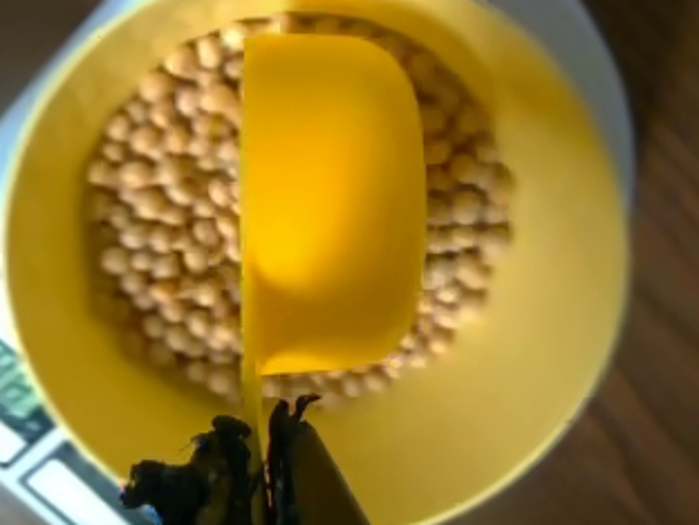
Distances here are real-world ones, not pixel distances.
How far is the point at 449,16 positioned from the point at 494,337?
0.243ft

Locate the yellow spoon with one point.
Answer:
(328, 207)

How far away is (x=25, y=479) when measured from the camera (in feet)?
0.742

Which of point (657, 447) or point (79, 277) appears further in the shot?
point (657, 447)

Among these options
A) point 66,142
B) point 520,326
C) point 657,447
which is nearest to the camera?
point 66,142

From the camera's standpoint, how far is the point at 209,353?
177mm

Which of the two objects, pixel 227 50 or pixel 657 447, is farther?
pixel 657 447

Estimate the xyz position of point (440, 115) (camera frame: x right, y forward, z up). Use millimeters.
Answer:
(19, 164, 33)

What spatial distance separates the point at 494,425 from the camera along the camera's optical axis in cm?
16.8

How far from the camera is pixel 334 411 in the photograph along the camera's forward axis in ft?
0.615

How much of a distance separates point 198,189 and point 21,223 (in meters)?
0.041

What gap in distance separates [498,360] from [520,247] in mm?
26

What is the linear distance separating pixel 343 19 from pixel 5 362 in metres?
0.142

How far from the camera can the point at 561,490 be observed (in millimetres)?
263

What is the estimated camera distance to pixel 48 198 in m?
0.150

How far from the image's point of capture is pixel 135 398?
0.547 ft

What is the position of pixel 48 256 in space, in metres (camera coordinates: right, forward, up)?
(-0.067, 0.153, 0.001)

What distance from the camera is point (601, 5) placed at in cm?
21.0
